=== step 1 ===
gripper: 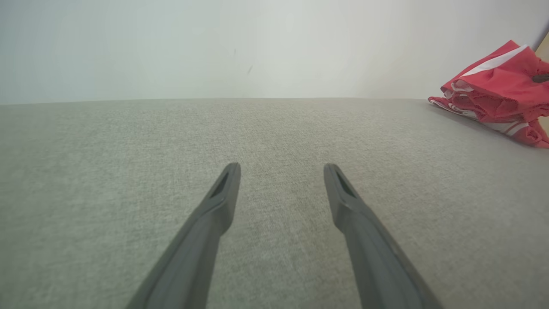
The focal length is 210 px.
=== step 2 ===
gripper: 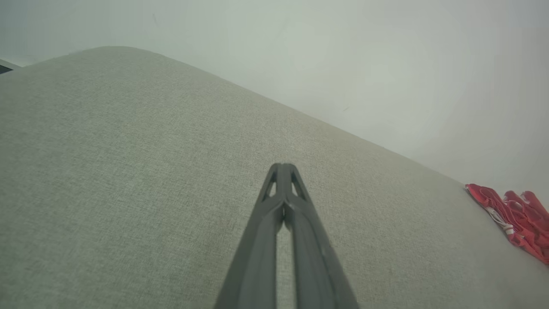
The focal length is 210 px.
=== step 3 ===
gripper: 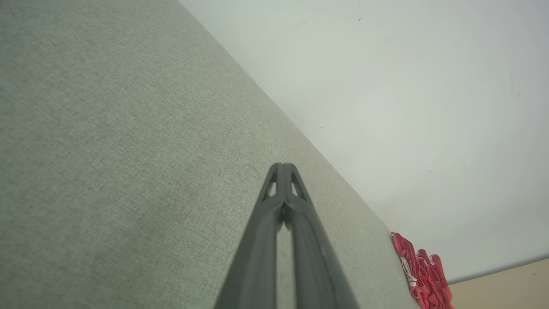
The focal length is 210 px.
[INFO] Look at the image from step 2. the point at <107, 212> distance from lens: 0.16 m
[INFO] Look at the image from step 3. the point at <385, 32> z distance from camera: 0.50 m
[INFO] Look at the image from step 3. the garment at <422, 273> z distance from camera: 0.52 m
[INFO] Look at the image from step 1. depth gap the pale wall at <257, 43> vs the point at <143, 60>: 0.06 m
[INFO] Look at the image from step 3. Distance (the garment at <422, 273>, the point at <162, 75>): 0.71 m
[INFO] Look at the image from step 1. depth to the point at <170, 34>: 0.36 m
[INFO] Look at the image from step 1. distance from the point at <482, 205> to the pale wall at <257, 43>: 0.42 m
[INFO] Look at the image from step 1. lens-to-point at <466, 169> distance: 0.19 m
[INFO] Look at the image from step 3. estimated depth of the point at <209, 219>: 0.17 m
